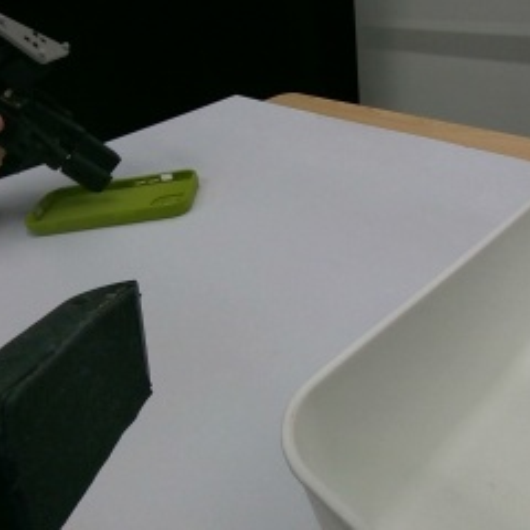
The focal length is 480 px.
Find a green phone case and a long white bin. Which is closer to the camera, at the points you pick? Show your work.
Green phone case: at (149, 197), depth ≈ 46.0 cm
Long white bin: at (460, 429), depth ≈ 21.4 cm
Depths: 21.4 < 46.0
Closer to the camera: long white bin
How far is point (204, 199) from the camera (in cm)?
45.0
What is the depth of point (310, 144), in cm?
53.3
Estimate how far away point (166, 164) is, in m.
0.534
